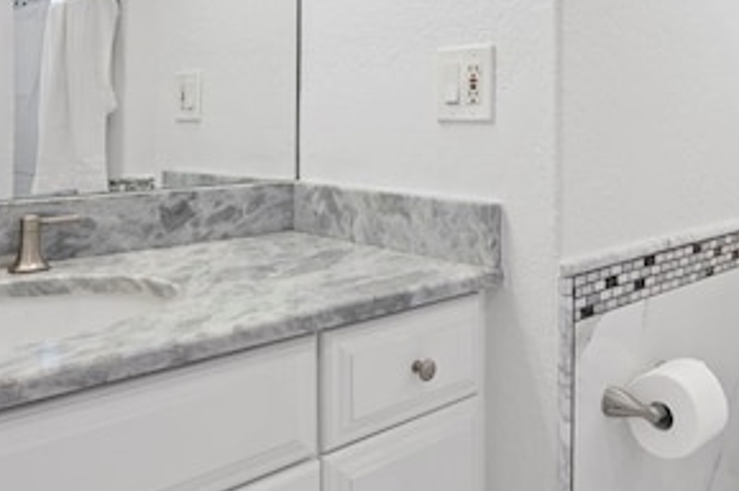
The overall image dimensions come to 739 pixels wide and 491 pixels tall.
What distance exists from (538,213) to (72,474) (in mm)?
668

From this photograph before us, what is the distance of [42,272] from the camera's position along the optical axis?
4.23 ft

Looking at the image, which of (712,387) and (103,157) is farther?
(103,157)

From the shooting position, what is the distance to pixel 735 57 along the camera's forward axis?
146 cm

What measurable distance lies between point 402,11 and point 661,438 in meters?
0.81

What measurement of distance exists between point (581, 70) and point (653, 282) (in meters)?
0.40

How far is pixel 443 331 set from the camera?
45.3 inches

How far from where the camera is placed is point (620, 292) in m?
1.22

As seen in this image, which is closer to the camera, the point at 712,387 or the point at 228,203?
the point at 712,387

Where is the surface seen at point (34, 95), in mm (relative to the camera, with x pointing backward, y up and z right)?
(-1370, 257, -550)

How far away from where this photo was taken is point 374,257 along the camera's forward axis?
1.31m

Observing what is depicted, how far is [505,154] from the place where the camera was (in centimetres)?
117

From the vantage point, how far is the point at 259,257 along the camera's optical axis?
1.35 m

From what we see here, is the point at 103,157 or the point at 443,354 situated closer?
the point at 443,354

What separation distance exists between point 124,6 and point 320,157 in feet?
1.52

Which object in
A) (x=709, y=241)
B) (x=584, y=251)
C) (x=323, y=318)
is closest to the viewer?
(x=323, y=318)

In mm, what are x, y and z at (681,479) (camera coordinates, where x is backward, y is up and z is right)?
(-1398, -418, 565)

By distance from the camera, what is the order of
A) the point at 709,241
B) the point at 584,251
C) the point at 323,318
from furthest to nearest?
the point at 709,241
the point at 584,251
the point at 323,318

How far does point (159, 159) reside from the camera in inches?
60.4

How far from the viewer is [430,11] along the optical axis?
1.25 meters

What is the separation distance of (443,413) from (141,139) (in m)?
0.78

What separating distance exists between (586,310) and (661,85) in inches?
16.8

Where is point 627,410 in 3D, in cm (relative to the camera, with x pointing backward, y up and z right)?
(-120, -25, 40)
